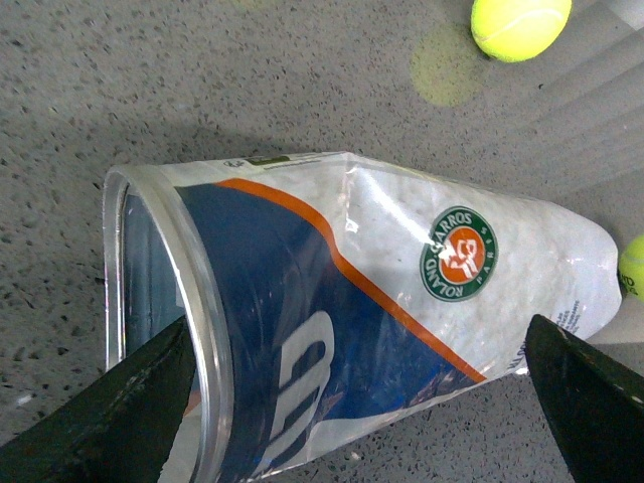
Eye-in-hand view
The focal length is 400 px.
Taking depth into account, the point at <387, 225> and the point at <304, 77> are 11 centimeters apart.
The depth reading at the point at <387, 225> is 12 centimeters.
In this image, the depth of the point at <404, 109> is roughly 24 centimeters.
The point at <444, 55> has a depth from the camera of 28 centimeters.
